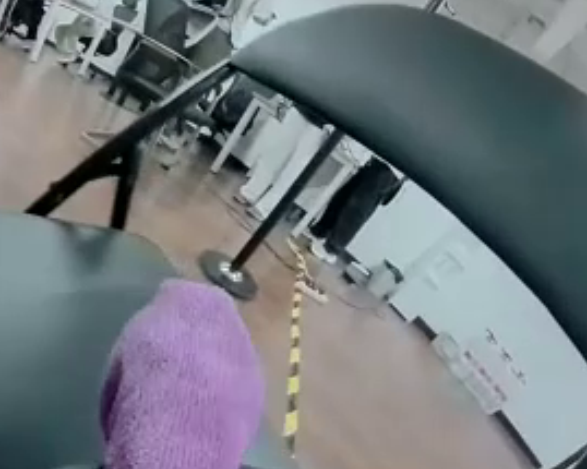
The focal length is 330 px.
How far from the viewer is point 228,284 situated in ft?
4.195

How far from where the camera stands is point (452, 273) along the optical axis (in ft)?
10.870

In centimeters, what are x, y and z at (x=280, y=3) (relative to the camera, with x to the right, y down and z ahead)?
(1.0, -235.8, 322.3)

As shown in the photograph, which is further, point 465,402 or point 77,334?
point 465,402

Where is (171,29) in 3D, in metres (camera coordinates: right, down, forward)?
(-0.595, -1.184, 1.684)

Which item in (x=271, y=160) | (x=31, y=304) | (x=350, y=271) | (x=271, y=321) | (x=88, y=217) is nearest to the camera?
(x=31, y=304)

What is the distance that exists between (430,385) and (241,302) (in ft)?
5.609

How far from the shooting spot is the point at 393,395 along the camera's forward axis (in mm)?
1618

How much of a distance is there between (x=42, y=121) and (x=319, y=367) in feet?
6.469

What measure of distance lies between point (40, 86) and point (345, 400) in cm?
299.4

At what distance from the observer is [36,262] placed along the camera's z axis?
20.4cm

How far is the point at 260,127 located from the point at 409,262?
6.298 feet

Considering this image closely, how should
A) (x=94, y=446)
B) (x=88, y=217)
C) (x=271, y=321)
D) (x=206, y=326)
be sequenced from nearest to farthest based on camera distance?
1. (x=206, y=326)
2. (x=94, y=446)
3. (x=88, y=217)
4. (x=271, y=321)

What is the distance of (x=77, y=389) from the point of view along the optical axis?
0.149 metres

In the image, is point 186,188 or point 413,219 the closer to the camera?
point 186,188

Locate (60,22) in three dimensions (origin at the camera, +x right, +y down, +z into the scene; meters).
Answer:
(-2.556, -2.792, 3.139)

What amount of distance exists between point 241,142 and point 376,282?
6.087 feet

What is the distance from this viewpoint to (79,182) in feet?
0.963

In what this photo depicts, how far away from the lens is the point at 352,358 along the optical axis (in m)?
1.603

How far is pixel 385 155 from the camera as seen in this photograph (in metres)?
0.284

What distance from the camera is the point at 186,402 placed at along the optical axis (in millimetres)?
78

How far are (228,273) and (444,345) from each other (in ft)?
9.211

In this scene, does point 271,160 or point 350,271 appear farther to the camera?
point 350,271
